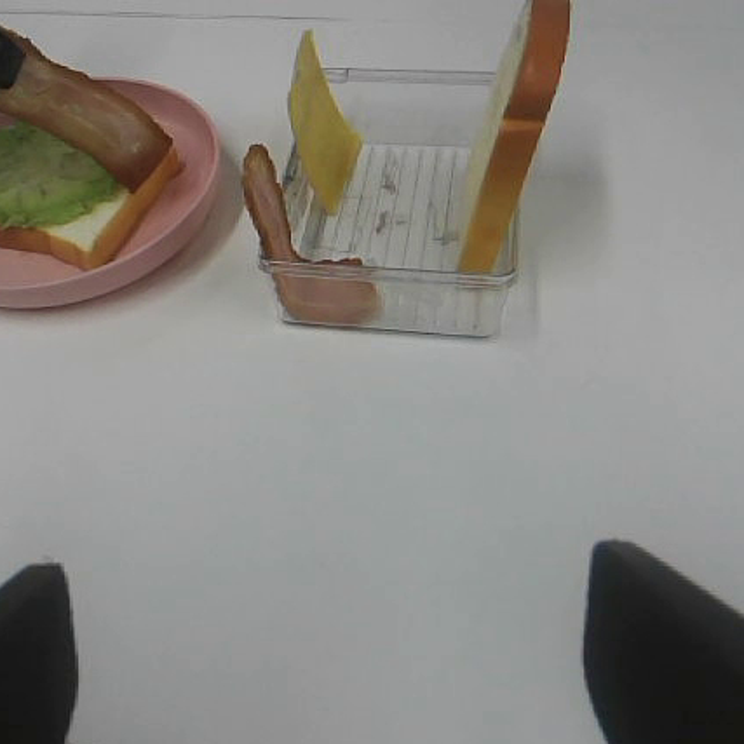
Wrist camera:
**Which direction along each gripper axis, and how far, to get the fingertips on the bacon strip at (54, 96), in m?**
It needs 0.138 m to the left, 0.049 m up and 0.420 m forward.

